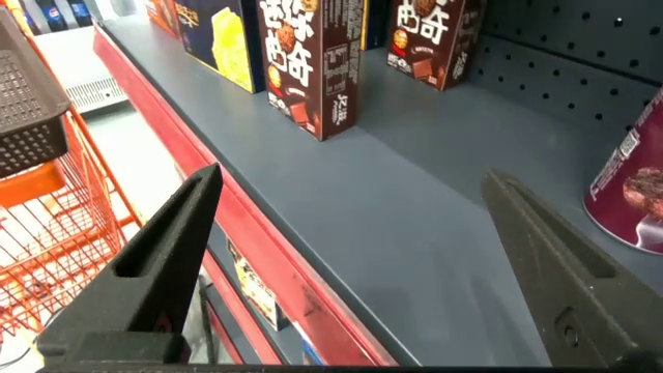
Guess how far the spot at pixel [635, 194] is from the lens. ~0.220 m
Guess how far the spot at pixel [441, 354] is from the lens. ~0.188 m
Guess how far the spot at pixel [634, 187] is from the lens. ~0.220 m
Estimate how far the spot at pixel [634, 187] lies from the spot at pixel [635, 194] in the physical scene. ~0.005 m
